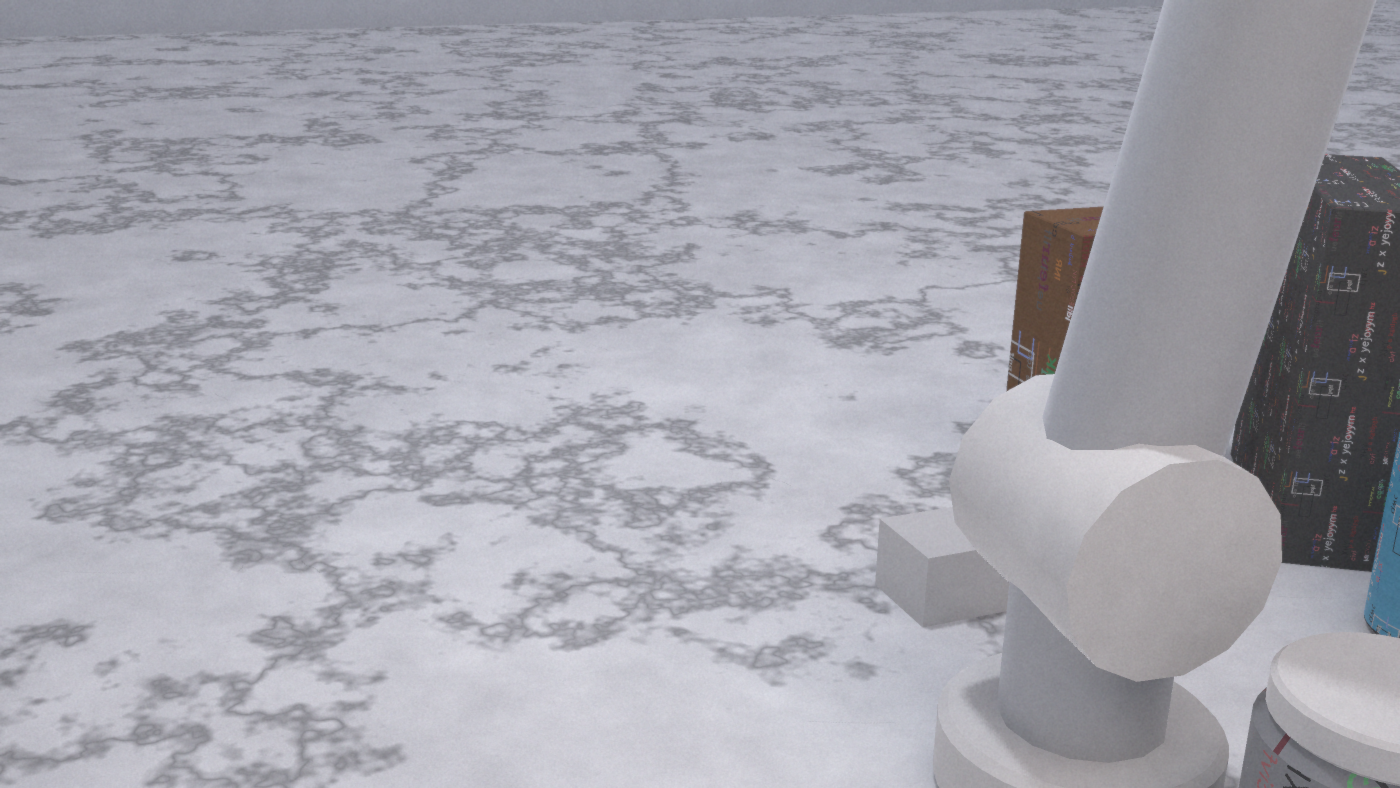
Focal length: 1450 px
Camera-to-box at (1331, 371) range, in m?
0.782 m
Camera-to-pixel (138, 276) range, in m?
1.333 m
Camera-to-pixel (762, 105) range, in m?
2.370 m
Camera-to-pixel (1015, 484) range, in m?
0.560 m
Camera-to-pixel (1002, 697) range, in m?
0.602 m
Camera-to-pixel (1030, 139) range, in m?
2.120 m
